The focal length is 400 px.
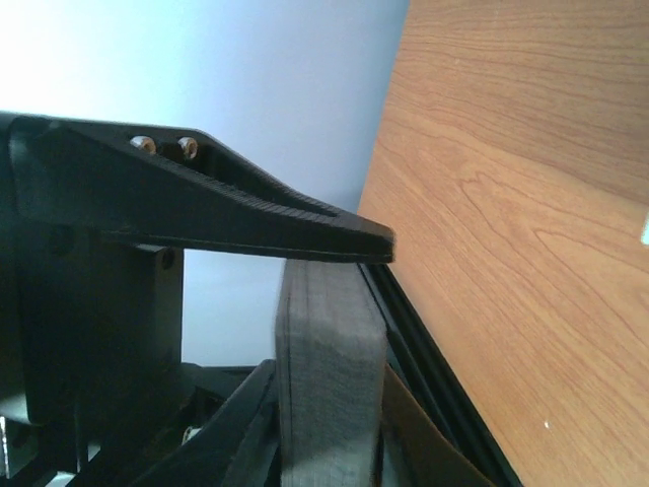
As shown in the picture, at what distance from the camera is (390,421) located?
69mm

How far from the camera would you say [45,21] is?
39.7cm

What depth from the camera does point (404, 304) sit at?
1.222ft

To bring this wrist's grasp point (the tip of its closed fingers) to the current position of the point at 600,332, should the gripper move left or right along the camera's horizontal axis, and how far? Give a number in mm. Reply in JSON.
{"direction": "right", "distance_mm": 125}

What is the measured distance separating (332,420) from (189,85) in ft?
1.534

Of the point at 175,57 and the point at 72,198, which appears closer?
the point at 72,198

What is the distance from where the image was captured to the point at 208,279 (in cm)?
58.6

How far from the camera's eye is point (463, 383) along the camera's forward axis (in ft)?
0.900

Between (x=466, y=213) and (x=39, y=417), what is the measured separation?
262 mm

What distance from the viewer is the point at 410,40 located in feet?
1.292

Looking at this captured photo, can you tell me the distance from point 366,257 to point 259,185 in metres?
0.044

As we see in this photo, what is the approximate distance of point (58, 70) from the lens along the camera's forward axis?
1.375ft

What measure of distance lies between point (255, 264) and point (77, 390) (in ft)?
1.610

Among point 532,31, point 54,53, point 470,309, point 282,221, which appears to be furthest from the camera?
point 54,53

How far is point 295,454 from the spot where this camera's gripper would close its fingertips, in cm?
3.1

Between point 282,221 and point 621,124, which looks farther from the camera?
point 621,124

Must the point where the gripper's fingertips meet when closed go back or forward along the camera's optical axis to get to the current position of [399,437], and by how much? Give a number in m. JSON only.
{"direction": "back", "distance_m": 0.030}

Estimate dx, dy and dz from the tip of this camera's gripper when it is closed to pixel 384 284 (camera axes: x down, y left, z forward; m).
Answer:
(0.010, -0.062, 0.325)

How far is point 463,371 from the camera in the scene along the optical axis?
0.275 meters

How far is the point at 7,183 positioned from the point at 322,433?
77 millimetres

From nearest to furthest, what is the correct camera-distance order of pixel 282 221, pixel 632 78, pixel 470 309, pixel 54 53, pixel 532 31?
pixel 282 221, pixel 632 78, pixel 532 31, pixel 470 309, pixel 54 53

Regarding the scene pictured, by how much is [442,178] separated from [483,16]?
117 millimetres

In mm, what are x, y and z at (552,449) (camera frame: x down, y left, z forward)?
(105, -116, 200)

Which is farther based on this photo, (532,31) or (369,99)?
(369,99)

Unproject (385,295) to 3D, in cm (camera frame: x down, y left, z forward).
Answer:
(5.5, -6.3, 41.6)

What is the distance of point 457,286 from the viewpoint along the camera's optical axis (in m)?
0.288

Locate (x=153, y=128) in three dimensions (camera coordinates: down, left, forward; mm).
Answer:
(-31, 46, 106)
